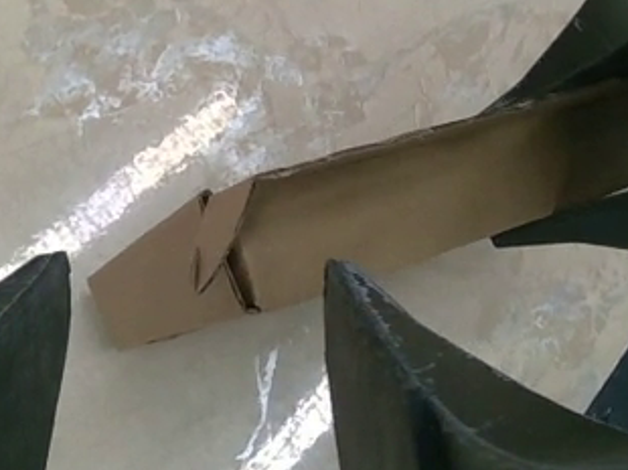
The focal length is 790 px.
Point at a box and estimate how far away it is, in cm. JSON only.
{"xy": [240, 250], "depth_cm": 19.5}
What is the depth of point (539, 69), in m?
0.23
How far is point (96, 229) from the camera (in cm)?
32.7
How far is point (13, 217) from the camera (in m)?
0.32
